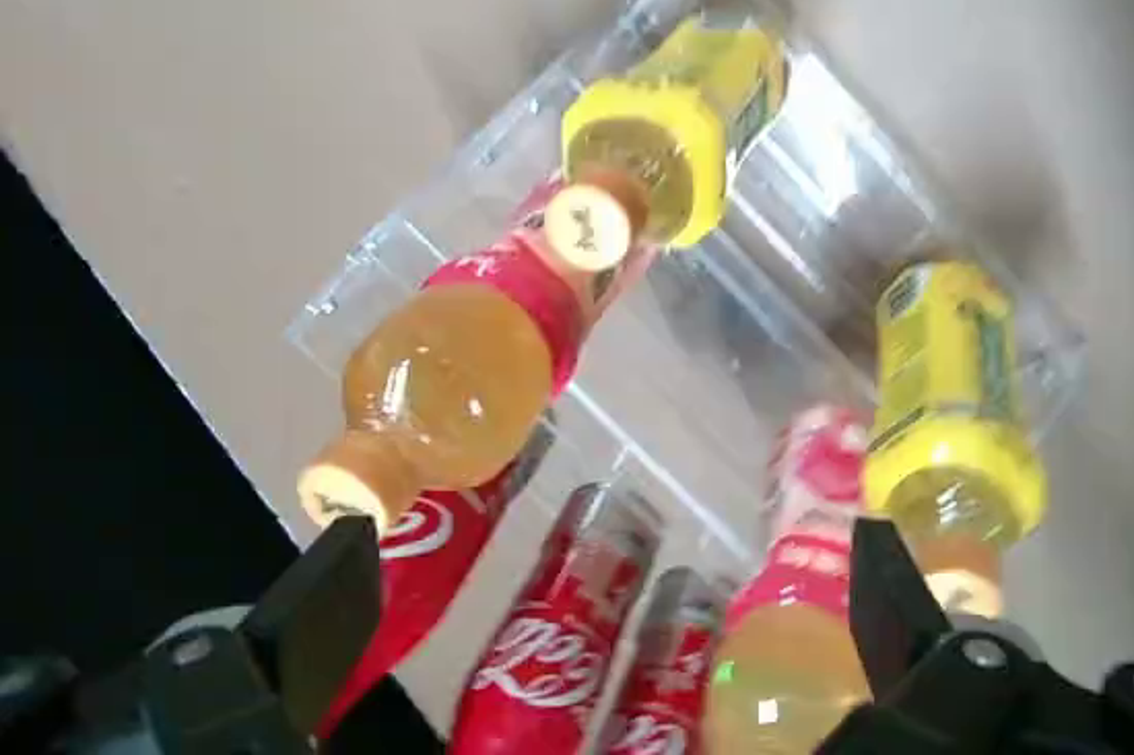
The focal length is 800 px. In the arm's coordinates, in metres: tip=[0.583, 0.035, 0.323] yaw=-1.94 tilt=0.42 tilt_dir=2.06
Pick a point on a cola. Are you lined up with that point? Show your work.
Cola: pixel (528, 698)
Where the gripper would land: (826, 118)
Error right in the picture ≈ -0.065 m
Error up in the picture ≈ -0.157 m
Picture right, in the arm's axes = (cos(yaw), sin(yaw)) = (cos(-1.94), sin(-1.94)) = (-0.361, -0.933)
Picture up, in the arm's axes = (-sin(yaw), cos(yaw)) = (0.933, -0.361)
Move = error right × picture right + error up × picture up = -0.065 × (-0.361, -0.933) + (-0.157) × (0.933, -0.361) = (-0.123, 0.117) m
Target = tip + move = (0.583, 0.035) + (-0.123, 0.117) = (0.460, 0.152) m
Length of the move = √((-0.123)² + 0.117²) = 0.170 m
Lined up (within 0.02 m)? 0.170 ≥ 0.02, so no
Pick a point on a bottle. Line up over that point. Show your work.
Bottle: pixel (450, 382)
Where the gripper would land: (826, 118)
Error right in the picture ≈ -0.086 m
Error up in the picture ≈ -0.028 m
Picture right, in the arm's axes = (cos(yaw), sin(yaw)) = (cos(-1.94), sin(-1.94)) = (-0.361, -0.933)
Picture up, in the arm's axes = (-sin(yaw), cos(yaw)) = (0.933, -0.361)
Move = error right × picture right + error up × picture up = -0.086 × (-0.361, -0.933) + (-0.028) × (0.933, -0.361) = (0.005, 0.090) m
Target = tip + move = (0.583, 0.035) + (0.005, 0.090) = (0.588, 0.125) m
Length of the move = √(0.005² + 0.090²) = 0.090 m
Lined up before the move (within 0.02 m)? 0.090 ≥ 0.02, so no
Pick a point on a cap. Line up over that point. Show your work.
Cap: pixel (359, 475)
Where the gripper would land: (826, 118)
Error right in the picture ≈ -0.090 m
Error up in the picture ≈ -0.031 m
Picture right, in the arm's axes = (cos(yaw), sin(yaw)) = (cos(-1.94), sin(-1.94)) = (-0.361, -0.933)
Picture up, in the arm's axes = (-sin(yaw), cos(yaw)) = (0.933, -0.361)
Move = error right × picture right + error up × picture up = -0.090 × (-0.361, -0.933) + (-0.031) × (0.933, -0.361) = (0.004, 0.095) m
Target = tip + move = (0.583, 0.035) + (0.004, 0.095) = (0.587, 0.130) m
Length of the move = √(0.004² + 0.095²) = 0.095 m
Lined up before the move (within 0.02 m)? 0.095 ≥ 0.02, so no
